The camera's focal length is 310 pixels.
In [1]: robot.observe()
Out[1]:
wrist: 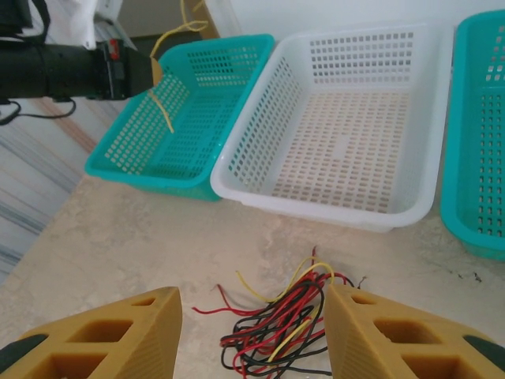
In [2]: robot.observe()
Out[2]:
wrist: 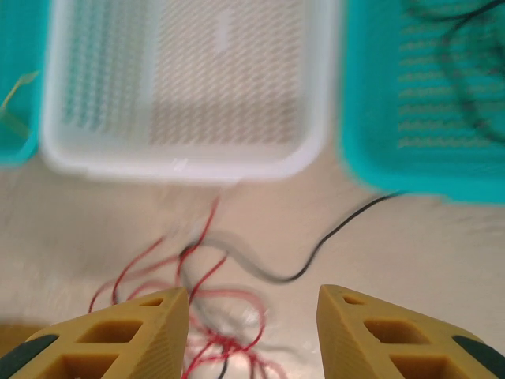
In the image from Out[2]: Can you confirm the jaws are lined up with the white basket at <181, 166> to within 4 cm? No.
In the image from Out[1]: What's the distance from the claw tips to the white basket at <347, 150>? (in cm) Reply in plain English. The separation between the fingertips and the white basket at <347, 150> measures 43.5 cm.
